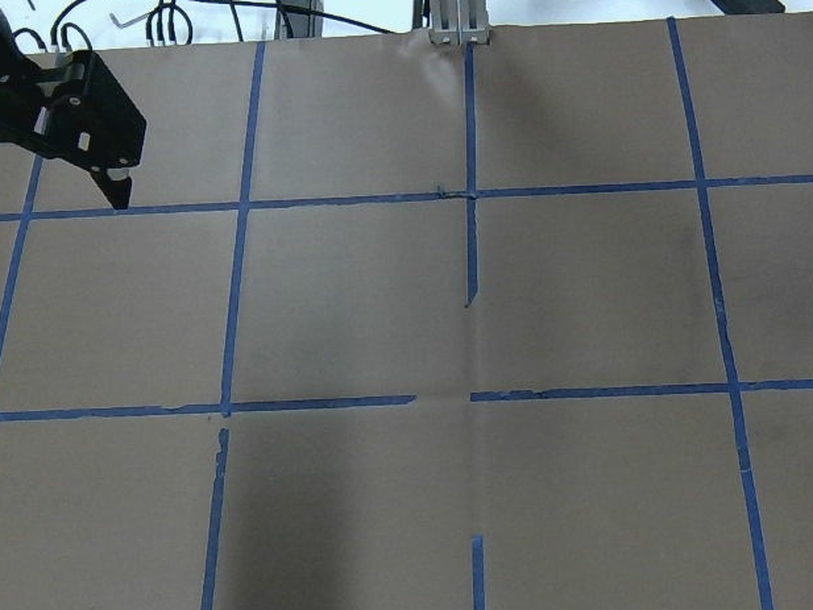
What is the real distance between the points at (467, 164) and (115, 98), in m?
0.576
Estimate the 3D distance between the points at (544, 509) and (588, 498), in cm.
4.1
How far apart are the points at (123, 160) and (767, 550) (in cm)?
60.8
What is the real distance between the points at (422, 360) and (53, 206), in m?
0.453
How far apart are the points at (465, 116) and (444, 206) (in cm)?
12.3
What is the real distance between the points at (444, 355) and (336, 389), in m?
0.111
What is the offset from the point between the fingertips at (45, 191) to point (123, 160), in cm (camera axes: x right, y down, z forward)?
6.5, -0.4, -5.4
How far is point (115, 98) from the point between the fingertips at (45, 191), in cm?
10.4
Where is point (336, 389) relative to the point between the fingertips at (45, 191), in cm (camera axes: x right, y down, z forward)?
12.4, 10.7, 36.0
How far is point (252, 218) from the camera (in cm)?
98.7
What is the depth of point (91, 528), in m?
0.853
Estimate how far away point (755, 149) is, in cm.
98.6
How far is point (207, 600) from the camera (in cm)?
81.5
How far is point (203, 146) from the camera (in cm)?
103.4
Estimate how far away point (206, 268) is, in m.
0.959
